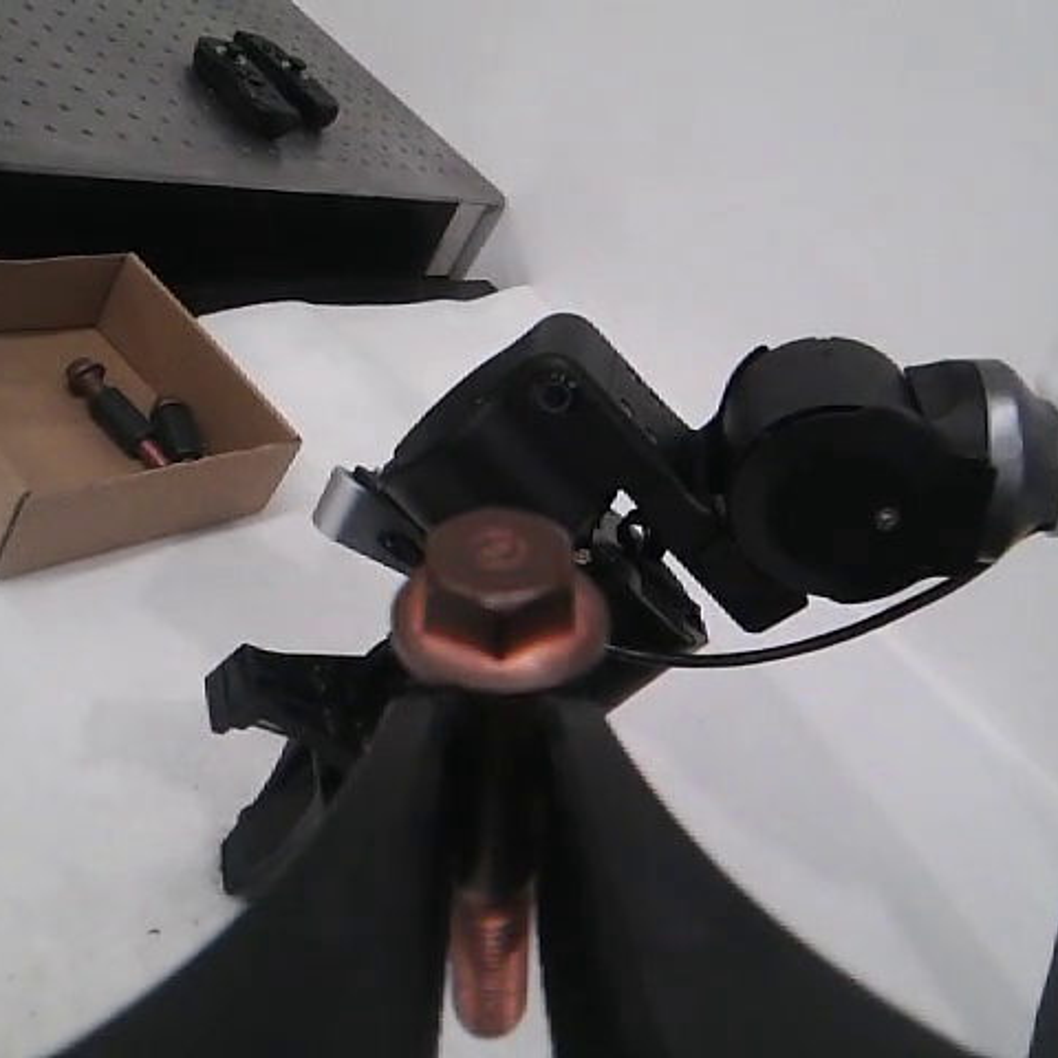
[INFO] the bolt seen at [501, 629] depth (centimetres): 9.3
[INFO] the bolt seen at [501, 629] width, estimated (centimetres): 1.9
